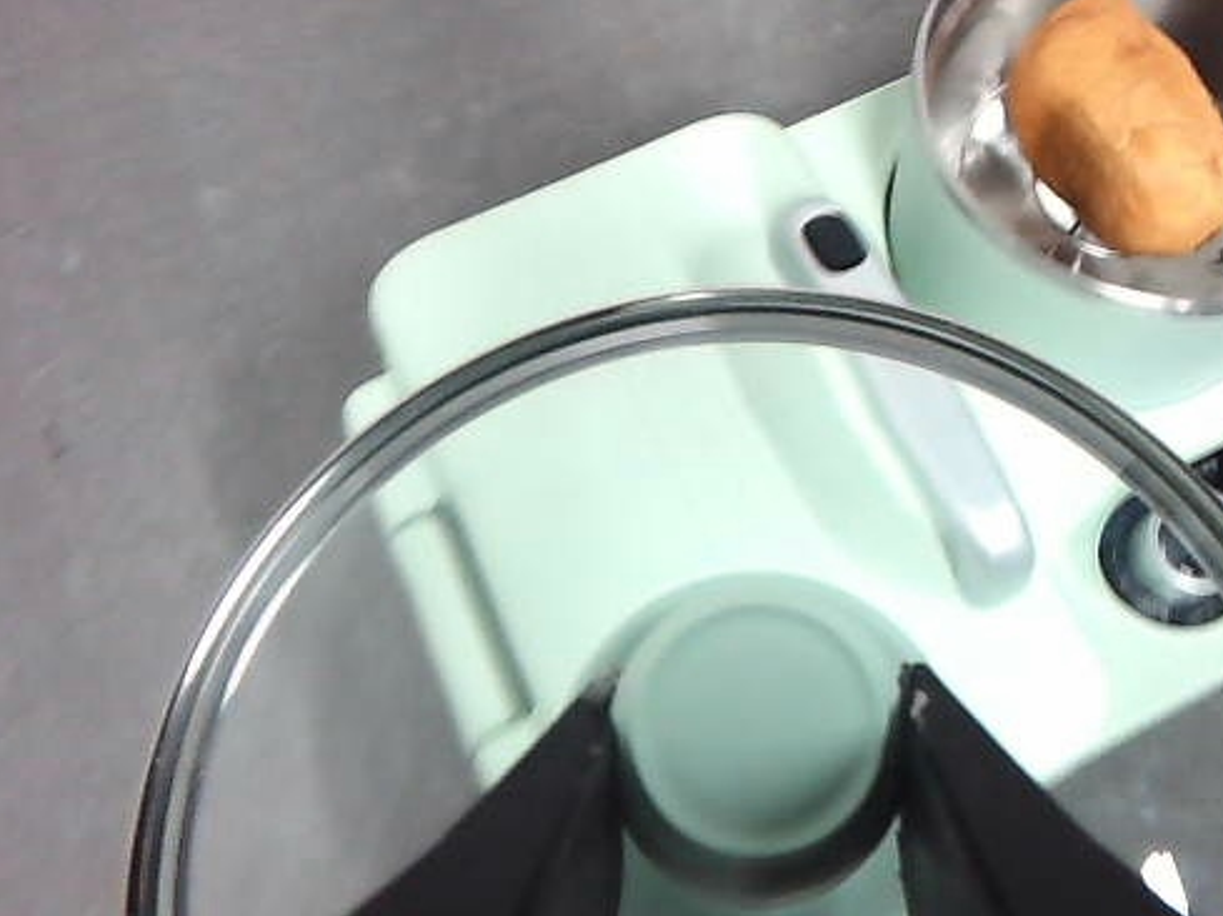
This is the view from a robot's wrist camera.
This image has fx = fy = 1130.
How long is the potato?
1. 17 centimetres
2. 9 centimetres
2. 9 centimetres

